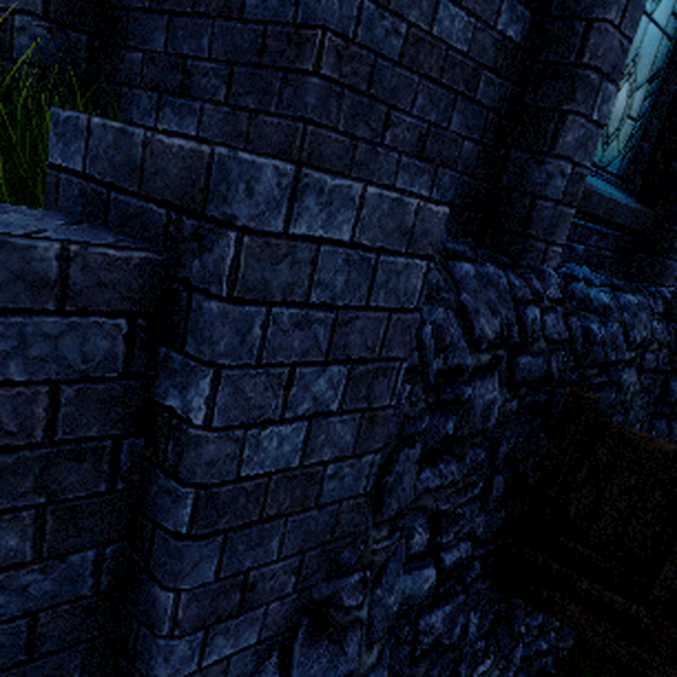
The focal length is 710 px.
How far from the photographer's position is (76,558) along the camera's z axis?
211 centimetres

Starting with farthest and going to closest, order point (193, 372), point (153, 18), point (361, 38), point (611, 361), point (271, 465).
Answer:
1. point (611, 361)
2. point (153, 18)
3. point (361, 38)
4. point (271, 465)
5. point (193, 372)

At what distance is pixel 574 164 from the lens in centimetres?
470

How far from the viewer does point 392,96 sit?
3.90 m

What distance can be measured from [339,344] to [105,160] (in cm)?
90

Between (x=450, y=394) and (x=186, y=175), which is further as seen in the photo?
(x=450, y=394)

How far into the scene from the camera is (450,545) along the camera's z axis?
4148mm

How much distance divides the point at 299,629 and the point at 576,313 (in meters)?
3.72

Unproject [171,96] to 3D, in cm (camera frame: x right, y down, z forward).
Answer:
(-90, -125, 413)

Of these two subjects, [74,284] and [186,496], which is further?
[186,496]

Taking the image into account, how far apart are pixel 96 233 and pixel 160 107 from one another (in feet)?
7.71

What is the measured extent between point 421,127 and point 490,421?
66.5 inches

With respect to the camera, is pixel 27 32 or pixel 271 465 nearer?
pixel 271 465

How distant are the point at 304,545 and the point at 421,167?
8.12 feet

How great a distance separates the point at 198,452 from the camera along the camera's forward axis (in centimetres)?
205

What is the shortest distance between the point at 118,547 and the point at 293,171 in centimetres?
129

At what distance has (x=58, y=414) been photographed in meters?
1.94

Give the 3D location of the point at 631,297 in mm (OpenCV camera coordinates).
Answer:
(2538, -296, 6327)

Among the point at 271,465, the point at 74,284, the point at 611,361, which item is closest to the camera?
the point at 74,284

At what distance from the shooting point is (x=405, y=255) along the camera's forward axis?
2.49 meters

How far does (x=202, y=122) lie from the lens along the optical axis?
3972 millimetres

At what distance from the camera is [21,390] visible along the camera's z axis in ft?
6.04

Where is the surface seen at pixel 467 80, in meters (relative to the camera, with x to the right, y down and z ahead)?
(0.73, -1.39, 4.34)
